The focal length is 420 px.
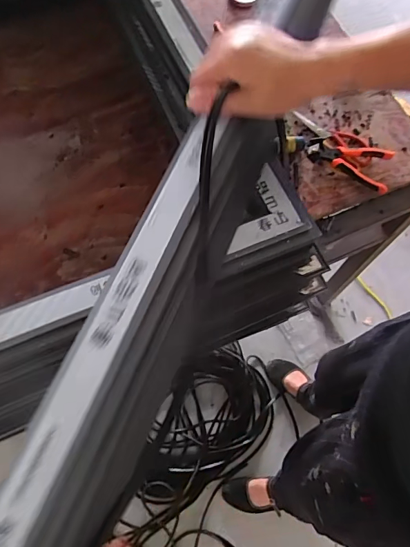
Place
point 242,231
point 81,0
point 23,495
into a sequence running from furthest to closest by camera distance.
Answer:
point 81,0
point 242,231
point 23,495

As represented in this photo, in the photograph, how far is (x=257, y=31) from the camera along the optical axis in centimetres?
38.0

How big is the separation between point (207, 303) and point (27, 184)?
53.3 centimetres

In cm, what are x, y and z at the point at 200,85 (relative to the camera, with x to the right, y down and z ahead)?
(-0.4, -16.5, 37.3)

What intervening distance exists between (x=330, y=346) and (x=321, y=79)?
1.21 metres

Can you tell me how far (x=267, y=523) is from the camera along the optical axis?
1466 millimetres

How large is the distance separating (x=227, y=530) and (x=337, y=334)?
2.563ft

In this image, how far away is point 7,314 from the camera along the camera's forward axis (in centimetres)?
39.0

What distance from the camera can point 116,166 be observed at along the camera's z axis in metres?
0.82

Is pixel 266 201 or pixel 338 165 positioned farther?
pixel 338 165

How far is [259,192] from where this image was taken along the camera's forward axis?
45.0 cm

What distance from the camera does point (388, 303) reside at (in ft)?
4.98

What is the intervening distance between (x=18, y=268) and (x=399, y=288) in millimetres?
1296

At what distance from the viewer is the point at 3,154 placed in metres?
0.84

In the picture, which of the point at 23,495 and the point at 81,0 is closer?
the point at 23,495

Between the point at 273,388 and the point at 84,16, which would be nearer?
the point at 84,16

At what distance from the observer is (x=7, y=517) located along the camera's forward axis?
0.26m

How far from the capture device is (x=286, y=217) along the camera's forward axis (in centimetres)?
43.8

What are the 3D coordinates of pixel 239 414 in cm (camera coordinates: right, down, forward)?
(10.8, 44.8, 134.8)

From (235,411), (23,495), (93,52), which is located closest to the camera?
(23,495)

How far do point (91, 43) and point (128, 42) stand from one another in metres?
0.11

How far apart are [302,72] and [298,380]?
1.15 meters

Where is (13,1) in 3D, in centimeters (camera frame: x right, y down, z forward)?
(-42.2, -59.8, 93.5)
